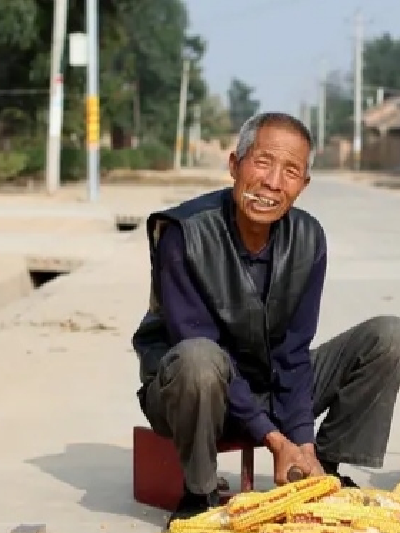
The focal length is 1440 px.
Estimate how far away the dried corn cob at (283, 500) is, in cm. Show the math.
Opposite edges: (227, 516), (339, 489)
True span ≈ 32.4 cm
Span in pixels = √((339 − 227)² + (516 − 489)²) = 115 px
Depth = focal length × true span ÷ span in pixels = 1440 × 32.4 ÷ 115 = 405.7 cm
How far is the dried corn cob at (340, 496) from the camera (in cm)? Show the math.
Opposite edges: (319, 500), (366, 503)
True span ≈ 13.6 cm
Span in pixels = √((366 − 319)² + (503 − 500)²) = 47 px
Depth = focal length × true span ÷ span in pixels = 1440 × 13.6 ÷ 47 = 416.7 cm
